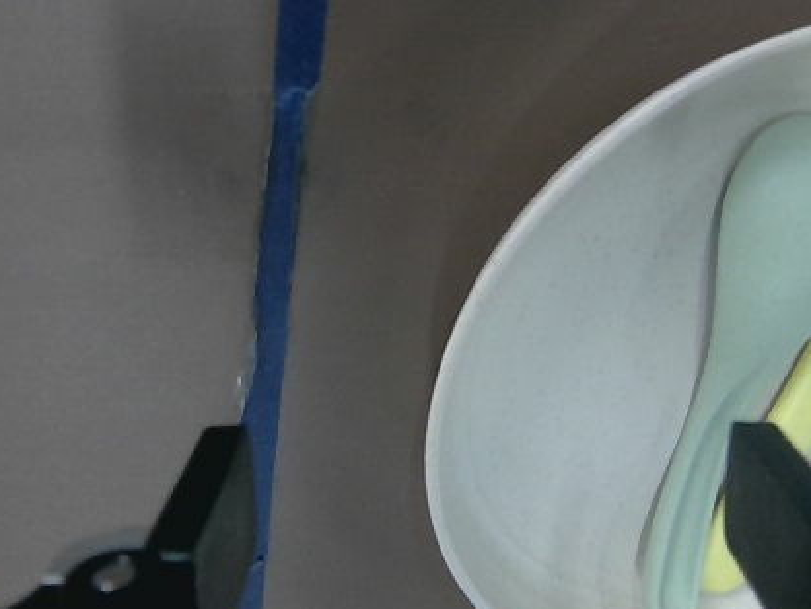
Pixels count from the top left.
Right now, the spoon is 10.5 centimeters from the gripper tips.
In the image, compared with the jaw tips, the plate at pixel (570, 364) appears higher.
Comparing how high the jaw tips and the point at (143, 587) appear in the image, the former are higher.
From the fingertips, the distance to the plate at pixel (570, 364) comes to 8.3 centimeters.
